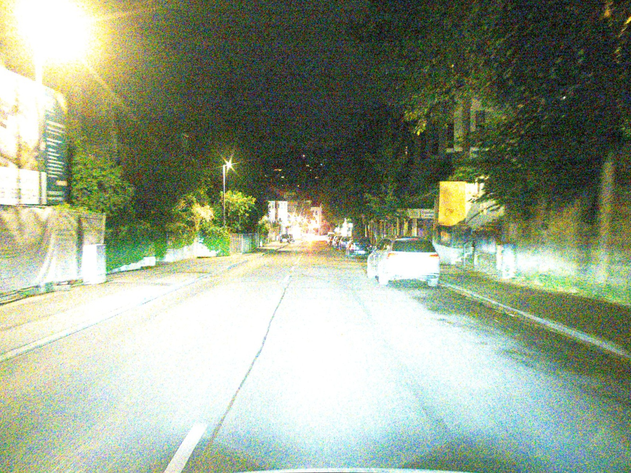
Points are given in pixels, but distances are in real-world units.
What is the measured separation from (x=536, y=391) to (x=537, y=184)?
10.3 meters

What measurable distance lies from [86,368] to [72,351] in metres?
1.34

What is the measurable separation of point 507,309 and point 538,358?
5467 mm

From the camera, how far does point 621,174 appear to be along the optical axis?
13.3m

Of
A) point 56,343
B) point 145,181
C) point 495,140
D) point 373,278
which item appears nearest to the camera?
point 56,343

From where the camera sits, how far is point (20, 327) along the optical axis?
10.5 meters

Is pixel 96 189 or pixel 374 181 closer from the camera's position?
pixel 96 189

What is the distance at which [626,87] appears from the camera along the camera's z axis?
476 inches

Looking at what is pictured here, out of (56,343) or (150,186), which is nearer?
(56,343)

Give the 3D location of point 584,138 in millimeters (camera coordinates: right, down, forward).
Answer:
(6045, -2109, 14175)

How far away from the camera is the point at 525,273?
18.8 m

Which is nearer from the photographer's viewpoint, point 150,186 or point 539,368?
point 539,368

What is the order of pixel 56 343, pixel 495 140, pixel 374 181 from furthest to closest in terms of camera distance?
pixel 374 181, pixel 495 140, pixel 56 343

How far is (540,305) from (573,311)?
51.8 inches

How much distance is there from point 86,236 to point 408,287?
931cm

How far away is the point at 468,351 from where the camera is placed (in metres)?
8.43

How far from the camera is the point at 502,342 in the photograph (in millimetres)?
9254

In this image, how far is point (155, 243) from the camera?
3031cm

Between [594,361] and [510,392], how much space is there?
2.16 m

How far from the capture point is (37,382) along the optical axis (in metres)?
6.86

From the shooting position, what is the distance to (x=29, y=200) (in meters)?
15.7

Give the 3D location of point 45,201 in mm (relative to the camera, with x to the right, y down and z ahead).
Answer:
(-6995, -877, 16678)

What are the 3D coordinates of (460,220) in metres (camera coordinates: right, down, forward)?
(7.31, -0.79, 31.96)
